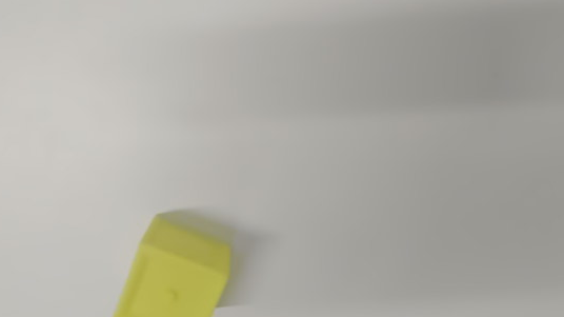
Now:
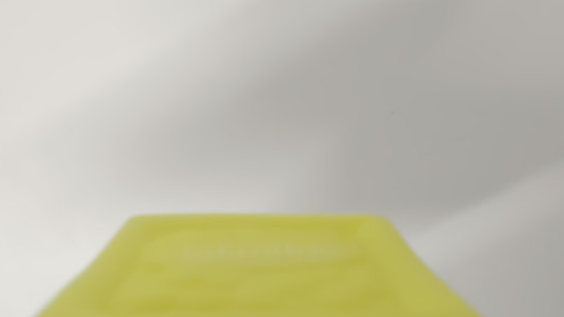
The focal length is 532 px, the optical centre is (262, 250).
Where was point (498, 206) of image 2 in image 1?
[305, 302]
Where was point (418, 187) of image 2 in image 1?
[268, 277]
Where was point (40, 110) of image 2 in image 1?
[81, 158]
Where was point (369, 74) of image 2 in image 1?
[264, 212]
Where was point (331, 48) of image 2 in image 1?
[250, 193]
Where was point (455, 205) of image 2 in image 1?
[283, 293]
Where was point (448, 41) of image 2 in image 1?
[308, 213]
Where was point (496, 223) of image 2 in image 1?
[301, 310]
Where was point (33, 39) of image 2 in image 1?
[93, 122]
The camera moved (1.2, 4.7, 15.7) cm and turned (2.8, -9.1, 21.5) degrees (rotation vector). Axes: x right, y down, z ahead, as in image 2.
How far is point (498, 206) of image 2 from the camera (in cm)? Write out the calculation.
Same point in image 1: (305, 302)
Lens distortion: small
Without the rotation = (305, 302) rotated by (-2.8, 9.1, -21.5) degrees = (412, 294)
Disparity in y = 294 - 206 = 88 px
Pixels from centre = 294 - 250 = 44 px
Depth = (focal length * move down - pixels from centre * move ahead) / disparity = (532 * 4.7 - 44 * 15.7) / 88 = (2500.4 - 690.8) / 88 = 1809.6 / 88 = 20.6 cm
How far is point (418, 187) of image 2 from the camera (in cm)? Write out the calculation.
Same point in image 1: (268, 277)
Lens distortion: small
Without the rotation = (268, 277) rotated by (-2.8, 9.1, -21.5) degrees = (366, 283)
Disparity in y = 283 - 187 = 96 px
Pixels from centre = 283 - 250 = 33 px
Depth = (focal length * move down - pixels from centre * move ahead) / disparity = (532 * 4.7 - 33 * 15.7) / 96 = (2500.4 - 518.1) / 96 = 1982.3 / 96 = 20.6 cm
